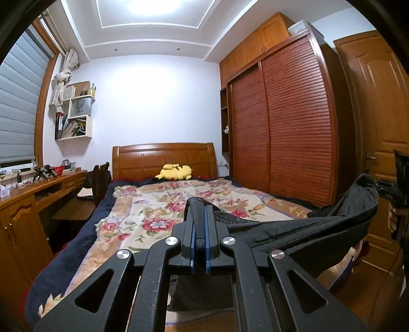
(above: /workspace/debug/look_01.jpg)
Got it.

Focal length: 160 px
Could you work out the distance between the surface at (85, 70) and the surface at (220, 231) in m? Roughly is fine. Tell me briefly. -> I'd say 2.7 metres.
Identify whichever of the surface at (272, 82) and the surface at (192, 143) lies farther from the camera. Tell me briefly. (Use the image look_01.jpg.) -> The farther one is the surface at (192, 143).
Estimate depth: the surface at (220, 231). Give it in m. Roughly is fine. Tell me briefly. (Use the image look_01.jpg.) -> 0.1 metres, roughly.
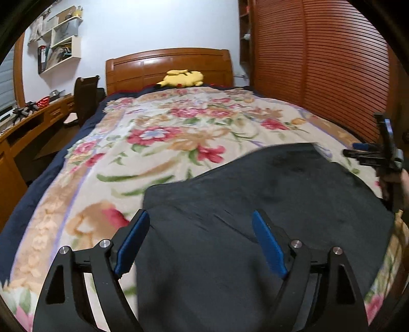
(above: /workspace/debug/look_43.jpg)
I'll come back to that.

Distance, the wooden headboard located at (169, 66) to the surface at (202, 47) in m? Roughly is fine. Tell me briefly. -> About 0.4 metres, straight-line.
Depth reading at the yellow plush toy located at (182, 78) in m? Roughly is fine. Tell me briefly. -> Around 1.3 metres.
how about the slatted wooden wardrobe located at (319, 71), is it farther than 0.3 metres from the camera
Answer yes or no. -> Yes.
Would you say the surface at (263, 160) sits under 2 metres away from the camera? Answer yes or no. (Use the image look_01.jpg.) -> Yes.
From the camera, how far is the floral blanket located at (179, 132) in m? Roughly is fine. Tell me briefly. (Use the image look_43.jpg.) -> It's about 0.6 metres away.
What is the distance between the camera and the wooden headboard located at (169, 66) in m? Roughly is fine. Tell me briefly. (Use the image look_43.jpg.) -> The camera is 1.3 metres from the wooden headboard located at (169, 66).
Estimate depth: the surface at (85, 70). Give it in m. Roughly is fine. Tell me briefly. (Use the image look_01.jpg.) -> Roughly 1.5 metres from the viewpoint.
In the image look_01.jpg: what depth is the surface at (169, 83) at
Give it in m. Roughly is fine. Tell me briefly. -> It's 2.0 metres away.
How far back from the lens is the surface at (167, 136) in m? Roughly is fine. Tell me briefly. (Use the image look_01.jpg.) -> Estimated at 2.1 metres.
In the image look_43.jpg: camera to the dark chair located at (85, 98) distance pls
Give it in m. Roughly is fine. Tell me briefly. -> Close to 0.8 metres.
